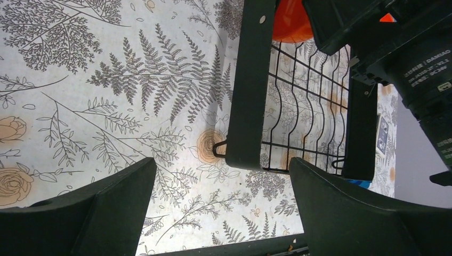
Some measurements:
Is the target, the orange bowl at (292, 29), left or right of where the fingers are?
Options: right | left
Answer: right
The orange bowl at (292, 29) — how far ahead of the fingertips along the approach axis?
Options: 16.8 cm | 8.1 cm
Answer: 16.8 cm
